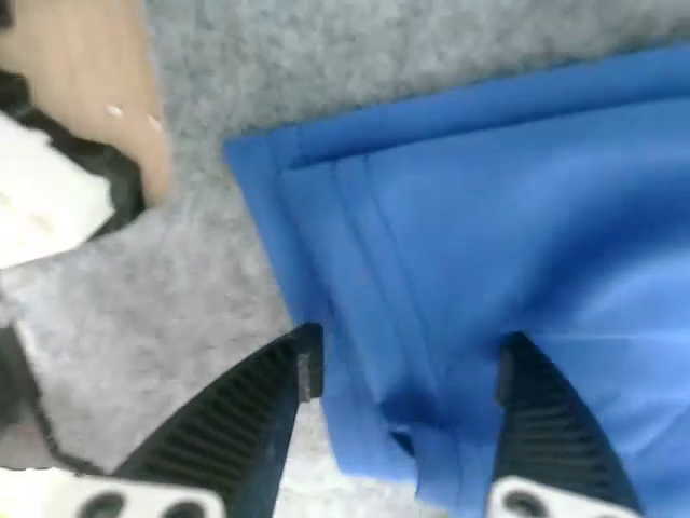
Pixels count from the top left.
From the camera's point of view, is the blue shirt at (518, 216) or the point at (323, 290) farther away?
point at (323, 290)
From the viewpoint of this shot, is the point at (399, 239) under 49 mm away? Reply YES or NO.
NO
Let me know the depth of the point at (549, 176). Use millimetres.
95
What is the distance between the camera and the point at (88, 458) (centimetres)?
20.2
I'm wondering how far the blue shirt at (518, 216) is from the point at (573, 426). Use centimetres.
4.1
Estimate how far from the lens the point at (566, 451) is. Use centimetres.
8.4
